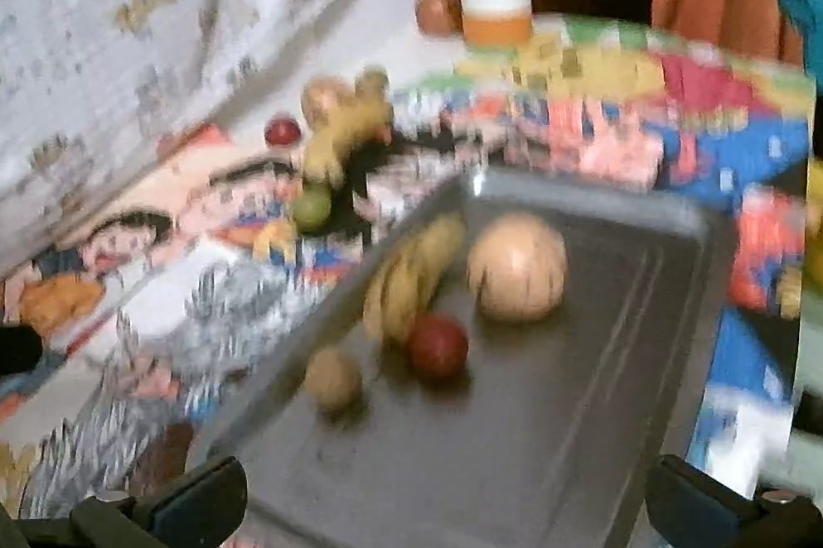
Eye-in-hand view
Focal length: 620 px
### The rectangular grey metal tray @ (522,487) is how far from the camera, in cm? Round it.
26 cm.

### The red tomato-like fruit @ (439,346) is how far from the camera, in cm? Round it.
30 cm.

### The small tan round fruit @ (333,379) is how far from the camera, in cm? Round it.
29 cm.

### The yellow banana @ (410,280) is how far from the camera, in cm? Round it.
33 cm.

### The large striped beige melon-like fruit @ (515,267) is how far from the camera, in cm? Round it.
31 cm.

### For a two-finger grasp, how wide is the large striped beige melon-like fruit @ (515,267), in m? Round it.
0.05 m.

